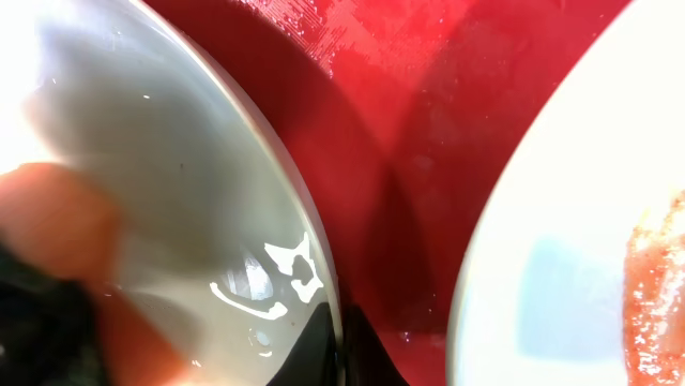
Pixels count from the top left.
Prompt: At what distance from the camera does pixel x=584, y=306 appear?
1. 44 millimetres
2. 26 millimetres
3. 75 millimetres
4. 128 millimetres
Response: 3

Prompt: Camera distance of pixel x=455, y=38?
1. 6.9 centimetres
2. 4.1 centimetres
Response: 1

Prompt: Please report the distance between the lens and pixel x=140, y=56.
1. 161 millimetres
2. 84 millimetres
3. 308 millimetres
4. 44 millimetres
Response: 2

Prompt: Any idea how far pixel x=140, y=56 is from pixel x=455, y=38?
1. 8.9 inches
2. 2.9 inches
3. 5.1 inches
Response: 2

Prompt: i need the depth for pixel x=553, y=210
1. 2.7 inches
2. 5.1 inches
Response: 1

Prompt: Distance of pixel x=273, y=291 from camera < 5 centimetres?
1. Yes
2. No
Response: 2

